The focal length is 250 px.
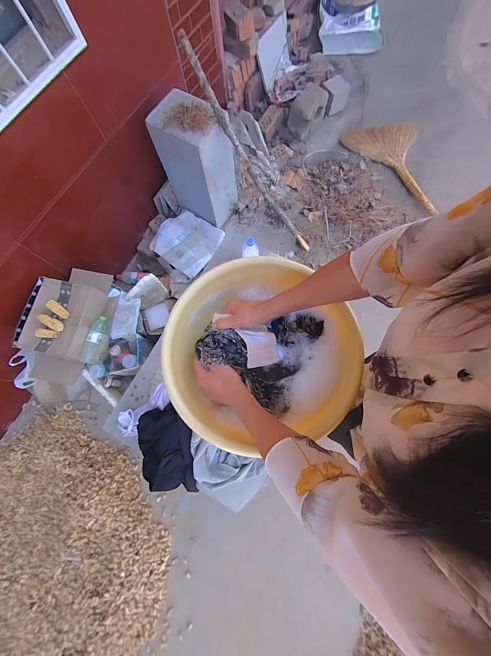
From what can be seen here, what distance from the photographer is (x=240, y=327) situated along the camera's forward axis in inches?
19.81

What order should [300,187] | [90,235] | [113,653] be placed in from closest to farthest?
[113,653] → [90,235] → [300,187]

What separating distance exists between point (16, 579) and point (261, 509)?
1152 mm

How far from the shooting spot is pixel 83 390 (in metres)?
1.383

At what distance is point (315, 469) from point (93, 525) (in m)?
1.367

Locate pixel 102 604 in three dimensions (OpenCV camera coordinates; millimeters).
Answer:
(-608, 1175, 1077)

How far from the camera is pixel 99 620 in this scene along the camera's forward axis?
106.1cm

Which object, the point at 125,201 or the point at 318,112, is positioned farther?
the point at 318,112

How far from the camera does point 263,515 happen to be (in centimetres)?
124.8

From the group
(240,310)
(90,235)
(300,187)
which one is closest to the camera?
(240,310)

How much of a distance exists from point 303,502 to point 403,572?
121mm

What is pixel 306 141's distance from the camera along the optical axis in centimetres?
184.0

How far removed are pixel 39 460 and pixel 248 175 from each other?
5.856ft

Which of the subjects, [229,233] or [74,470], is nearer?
[74,470]

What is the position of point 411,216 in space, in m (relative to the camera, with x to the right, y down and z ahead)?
(1.113, -0.745, 1.693)

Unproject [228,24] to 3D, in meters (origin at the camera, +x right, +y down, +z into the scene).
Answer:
(-0.096, -1.724, 1.440)

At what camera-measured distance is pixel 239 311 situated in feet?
1.645

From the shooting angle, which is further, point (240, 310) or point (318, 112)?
point (318, 112)

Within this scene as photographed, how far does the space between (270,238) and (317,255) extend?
0.316 meters

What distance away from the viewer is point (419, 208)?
1.685 m

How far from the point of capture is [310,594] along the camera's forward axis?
3.655 ft

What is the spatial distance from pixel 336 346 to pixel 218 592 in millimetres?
1315

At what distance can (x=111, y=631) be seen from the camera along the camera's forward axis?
1.046 m
